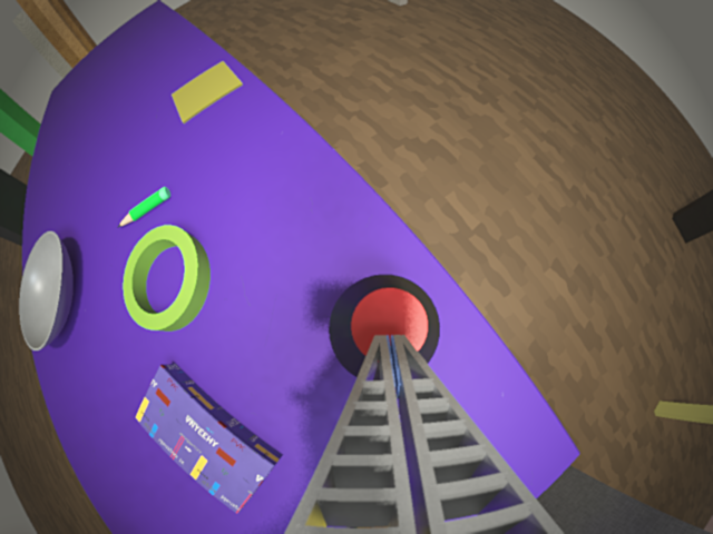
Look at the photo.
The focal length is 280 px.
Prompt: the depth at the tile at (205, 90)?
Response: 32.3cm

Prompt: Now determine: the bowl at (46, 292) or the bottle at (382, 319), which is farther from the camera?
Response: the bowl

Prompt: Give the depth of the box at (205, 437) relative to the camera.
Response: 18.8cm

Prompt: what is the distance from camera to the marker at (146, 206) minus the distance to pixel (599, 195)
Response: -84.9cm

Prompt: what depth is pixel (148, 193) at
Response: 28.5cm

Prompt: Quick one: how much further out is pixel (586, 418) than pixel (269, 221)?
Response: 58.8cm

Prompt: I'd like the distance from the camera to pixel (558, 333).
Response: 96.6cm

